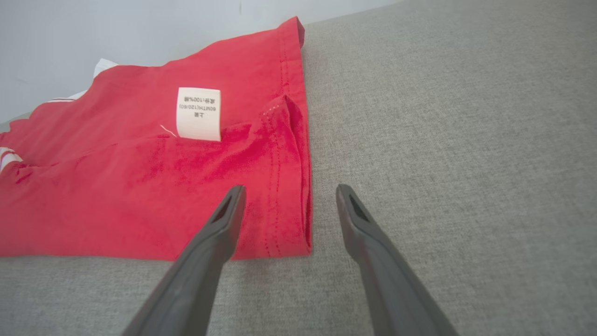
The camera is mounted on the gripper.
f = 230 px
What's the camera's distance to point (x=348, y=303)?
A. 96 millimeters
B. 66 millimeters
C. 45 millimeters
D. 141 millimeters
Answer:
A.
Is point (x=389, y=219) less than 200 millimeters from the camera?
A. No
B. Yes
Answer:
B.
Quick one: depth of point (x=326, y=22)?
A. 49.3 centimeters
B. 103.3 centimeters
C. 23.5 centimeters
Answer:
C.
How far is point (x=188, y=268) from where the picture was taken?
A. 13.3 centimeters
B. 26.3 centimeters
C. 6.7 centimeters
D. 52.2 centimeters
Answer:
C.
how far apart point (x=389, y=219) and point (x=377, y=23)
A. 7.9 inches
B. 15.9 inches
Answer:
A.
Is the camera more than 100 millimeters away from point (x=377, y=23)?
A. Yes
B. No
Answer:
A.
